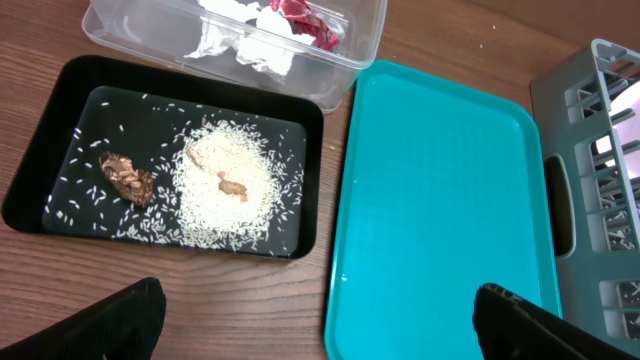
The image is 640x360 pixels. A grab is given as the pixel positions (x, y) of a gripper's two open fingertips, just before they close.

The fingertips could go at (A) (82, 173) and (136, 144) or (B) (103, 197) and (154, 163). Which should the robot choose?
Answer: B

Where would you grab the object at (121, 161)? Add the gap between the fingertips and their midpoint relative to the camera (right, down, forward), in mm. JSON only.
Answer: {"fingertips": [[106, 197], [150, 163]], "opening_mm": 51, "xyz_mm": [-194, -1, 326]}

